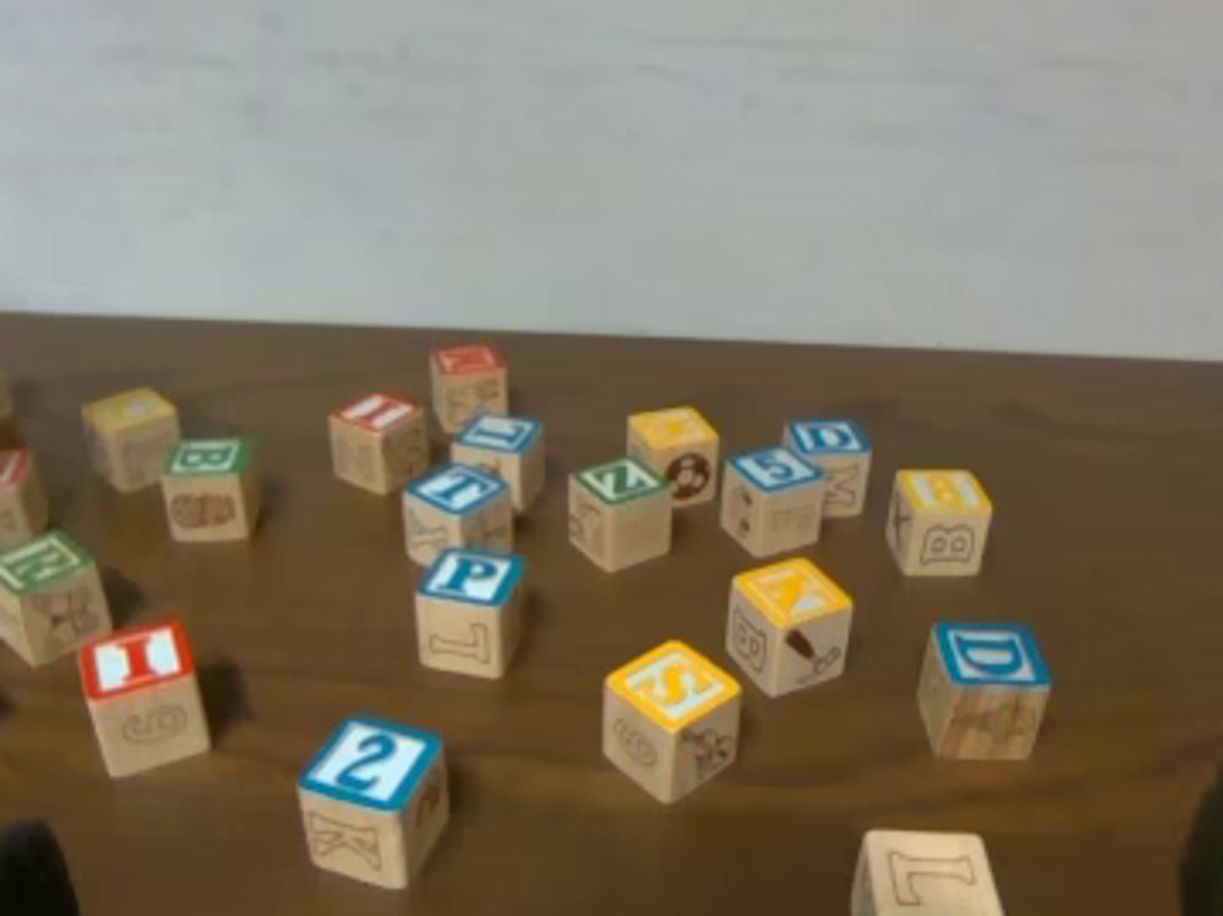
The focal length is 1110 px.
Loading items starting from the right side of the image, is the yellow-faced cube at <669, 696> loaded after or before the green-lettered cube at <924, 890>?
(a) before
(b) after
(b)
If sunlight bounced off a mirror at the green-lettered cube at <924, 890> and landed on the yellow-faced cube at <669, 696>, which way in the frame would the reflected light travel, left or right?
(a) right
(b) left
(b)
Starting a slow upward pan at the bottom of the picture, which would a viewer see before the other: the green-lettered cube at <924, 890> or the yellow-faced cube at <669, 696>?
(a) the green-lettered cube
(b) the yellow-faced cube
(a)
